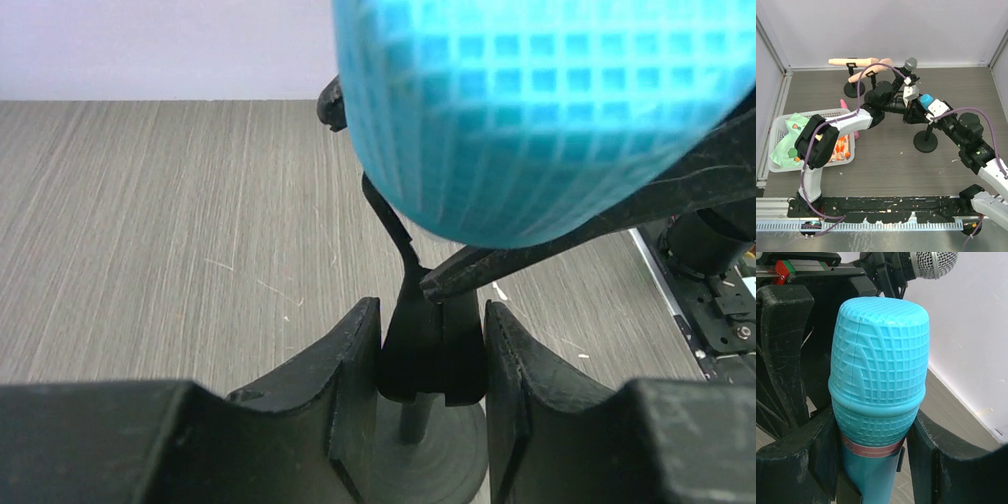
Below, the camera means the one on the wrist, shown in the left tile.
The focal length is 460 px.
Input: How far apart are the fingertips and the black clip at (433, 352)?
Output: 26 millimetres
